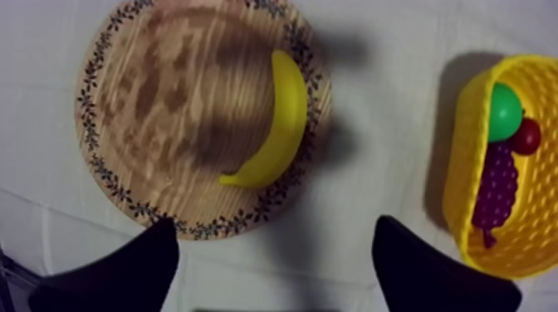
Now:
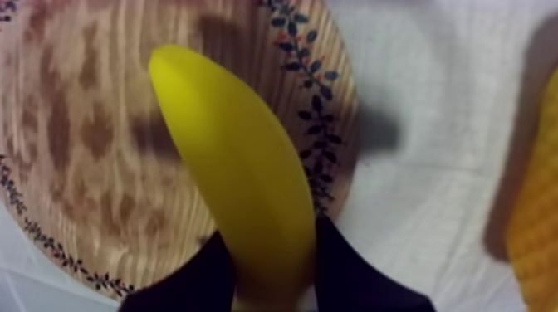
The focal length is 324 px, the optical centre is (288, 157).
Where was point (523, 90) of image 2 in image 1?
[440, 99]
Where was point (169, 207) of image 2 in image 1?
[212, 150]
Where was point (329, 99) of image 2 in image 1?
[316, 89]
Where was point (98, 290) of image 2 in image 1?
[135, 217]
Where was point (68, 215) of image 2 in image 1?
[132, 154]
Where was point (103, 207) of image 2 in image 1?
[164, 148]
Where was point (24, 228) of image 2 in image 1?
[89, 162]
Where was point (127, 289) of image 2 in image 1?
[161, 216]
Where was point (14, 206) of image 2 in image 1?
[88, 143]
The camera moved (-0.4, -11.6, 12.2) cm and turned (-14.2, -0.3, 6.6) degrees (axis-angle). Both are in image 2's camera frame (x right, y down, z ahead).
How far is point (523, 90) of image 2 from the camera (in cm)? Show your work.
Match in image 1: (440, 99)
Lens distortion: too large to triangulate
Depth: about 17.6 cm
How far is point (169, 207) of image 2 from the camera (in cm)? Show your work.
Match in image 1: (212, 150)
Lens distortion: too large to triangulate
Depth: about 20.9 cm
